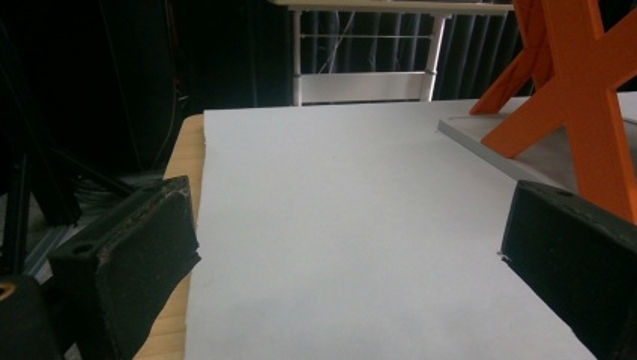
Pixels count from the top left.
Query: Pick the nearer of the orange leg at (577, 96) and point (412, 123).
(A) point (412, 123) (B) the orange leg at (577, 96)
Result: B
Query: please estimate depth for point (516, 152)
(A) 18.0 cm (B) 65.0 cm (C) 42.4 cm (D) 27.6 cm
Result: D
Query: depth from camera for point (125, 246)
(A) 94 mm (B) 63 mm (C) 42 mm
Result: B
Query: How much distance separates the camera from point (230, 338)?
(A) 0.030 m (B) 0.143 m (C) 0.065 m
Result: B
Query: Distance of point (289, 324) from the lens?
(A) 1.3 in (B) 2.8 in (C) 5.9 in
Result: C
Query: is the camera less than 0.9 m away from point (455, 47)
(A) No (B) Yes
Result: A
